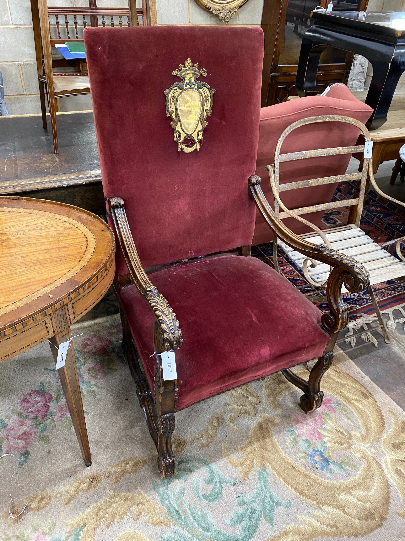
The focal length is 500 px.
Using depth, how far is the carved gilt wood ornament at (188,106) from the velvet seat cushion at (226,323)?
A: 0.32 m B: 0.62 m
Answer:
B: 0.62 m
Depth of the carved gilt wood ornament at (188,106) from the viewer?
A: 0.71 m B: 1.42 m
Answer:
B: 1.42 m
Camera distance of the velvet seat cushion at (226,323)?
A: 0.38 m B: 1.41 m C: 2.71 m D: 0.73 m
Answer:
B: 1.41 m
